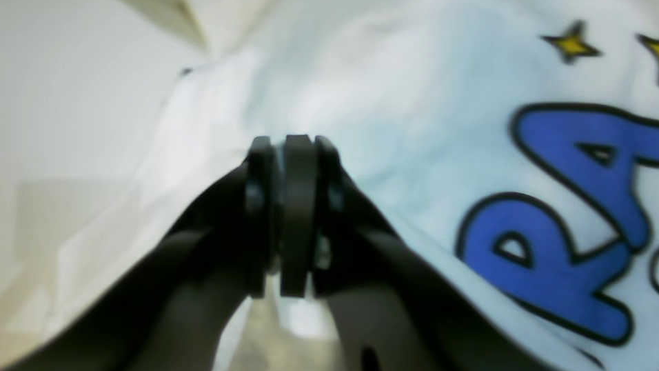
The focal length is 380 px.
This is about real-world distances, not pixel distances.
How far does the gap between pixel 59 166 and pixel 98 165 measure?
1.6 centimetres

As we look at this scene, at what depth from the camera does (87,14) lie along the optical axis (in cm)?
16.3

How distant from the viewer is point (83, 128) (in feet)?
0.51

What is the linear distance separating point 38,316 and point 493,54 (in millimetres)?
220

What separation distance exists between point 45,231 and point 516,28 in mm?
224

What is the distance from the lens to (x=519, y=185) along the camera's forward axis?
16.0 centimetres

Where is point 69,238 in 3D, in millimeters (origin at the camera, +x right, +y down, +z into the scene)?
(-109, 22, 147)

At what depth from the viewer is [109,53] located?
0.16 meters

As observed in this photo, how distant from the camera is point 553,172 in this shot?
166 mm

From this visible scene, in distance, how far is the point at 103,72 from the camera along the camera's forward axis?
161 mm

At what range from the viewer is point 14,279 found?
0.14m

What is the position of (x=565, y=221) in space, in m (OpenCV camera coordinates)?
(0.097, 0.015, 0.164)

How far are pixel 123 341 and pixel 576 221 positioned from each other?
174 mm

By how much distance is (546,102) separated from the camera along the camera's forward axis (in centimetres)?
17.1

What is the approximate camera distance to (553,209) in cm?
16.4

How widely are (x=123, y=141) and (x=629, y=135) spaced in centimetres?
22.3

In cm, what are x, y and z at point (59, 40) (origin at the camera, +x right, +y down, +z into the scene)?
(-12.4, -6.7, 15.9)

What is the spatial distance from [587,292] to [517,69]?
0.10 metres
